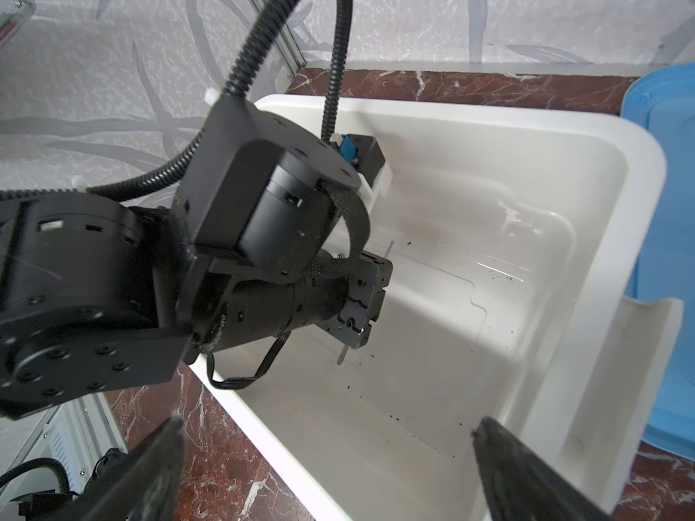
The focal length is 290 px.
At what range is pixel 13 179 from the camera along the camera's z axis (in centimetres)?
39.3

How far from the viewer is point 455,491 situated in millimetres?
264

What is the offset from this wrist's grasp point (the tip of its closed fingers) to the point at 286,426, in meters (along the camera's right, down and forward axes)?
(-0.032, 0.051, 0.097)

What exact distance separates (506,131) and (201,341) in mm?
207

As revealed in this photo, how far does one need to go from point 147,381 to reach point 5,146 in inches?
19.84

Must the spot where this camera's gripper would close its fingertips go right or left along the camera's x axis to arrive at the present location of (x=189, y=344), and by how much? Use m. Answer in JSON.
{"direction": "left", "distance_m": 0.065}

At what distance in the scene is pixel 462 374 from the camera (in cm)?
29.4

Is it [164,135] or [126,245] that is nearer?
[126,245]

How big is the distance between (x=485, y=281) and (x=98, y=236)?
32.2 cm

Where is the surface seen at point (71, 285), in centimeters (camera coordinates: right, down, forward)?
(-9.8, 0.8, 9.7)

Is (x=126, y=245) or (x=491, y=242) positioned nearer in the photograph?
(x=126, y=245)

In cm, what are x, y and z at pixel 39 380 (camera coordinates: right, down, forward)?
(-11.1, 4.0, 9.7)

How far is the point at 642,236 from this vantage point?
0.137 m

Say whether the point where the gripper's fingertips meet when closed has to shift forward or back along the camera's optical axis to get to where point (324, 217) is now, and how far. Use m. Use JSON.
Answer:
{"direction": "forward", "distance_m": 0.039}

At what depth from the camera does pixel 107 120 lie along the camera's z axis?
1.492ft

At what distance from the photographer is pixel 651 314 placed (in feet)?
0.488

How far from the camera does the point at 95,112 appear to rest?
439 mm

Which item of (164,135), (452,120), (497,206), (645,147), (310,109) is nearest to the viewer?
(645,147)

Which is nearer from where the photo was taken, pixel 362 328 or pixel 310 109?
pixel 362 328

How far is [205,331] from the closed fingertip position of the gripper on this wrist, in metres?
0.079

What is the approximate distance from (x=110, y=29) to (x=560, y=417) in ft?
2.168

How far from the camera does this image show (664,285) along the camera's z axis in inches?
10.37

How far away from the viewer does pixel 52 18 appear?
14.70 inches

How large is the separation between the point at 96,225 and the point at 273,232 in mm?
76

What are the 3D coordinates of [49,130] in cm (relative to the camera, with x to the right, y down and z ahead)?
(-44.5, -18.2, 40.6)

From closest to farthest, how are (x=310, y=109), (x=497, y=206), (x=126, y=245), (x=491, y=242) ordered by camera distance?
(x=126, y=245), (x=497, y=206), (x=310, y=109), (x=491, y=242)

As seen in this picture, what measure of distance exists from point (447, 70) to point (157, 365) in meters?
0.521
